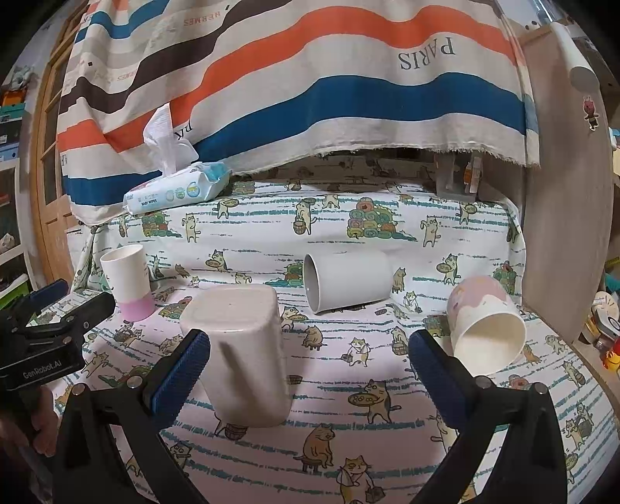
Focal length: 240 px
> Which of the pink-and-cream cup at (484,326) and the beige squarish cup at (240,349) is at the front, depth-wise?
beige squarish cup
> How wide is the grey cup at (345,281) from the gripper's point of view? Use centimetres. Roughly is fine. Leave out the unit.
7
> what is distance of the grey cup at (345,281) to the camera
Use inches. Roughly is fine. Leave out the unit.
12
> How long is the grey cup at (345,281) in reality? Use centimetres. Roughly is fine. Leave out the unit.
13
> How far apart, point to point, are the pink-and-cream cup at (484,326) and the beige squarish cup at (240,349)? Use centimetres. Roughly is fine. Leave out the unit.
25
